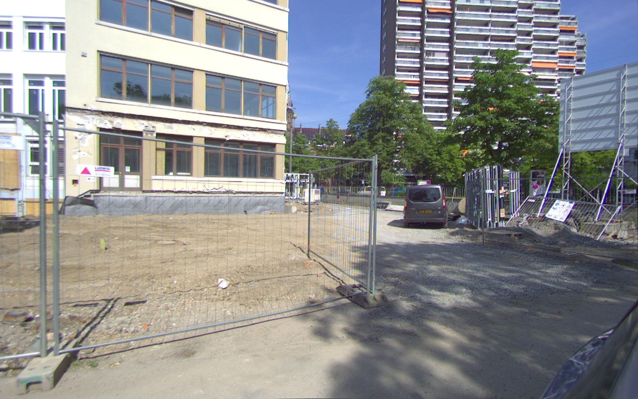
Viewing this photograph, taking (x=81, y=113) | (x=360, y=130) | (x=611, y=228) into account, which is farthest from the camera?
(x=360, y=130)

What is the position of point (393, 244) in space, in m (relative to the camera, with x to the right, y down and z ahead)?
(2.29, 1.37, 9.62)

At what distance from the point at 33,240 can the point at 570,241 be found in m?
14.8

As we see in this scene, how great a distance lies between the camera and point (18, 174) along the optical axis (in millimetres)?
23406

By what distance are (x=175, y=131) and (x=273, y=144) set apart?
677cm

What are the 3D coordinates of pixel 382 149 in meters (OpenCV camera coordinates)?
(6.71, -4.38, 32.50)

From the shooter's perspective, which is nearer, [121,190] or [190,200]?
[121,190]

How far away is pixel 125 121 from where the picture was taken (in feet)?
64.1

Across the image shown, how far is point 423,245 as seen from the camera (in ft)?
31.5

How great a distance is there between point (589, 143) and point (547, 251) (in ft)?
34.4

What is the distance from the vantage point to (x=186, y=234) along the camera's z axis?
10.2 meters

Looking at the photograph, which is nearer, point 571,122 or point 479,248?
point 479,248

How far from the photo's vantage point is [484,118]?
74.4 ft

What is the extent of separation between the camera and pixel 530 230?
11.4 meters

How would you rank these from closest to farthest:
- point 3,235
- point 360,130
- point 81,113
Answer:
point 3,235 < point 81,113 < point 360,130

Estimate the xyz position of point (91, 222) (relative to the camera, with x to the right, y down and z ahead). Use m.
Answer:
(-8.12, 0.95, 12.02)

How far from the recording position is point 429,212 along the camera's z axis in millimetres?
13554

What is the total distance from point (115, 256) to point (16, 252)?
7.54 ft

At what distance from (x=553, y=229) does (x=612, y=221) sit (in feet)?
9.31

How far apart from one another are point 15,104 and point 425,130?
3382 centimetres

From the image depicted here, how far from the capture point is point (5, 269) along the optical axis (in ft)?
18.8

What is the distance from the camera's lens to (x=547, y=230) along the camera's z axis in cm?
1186
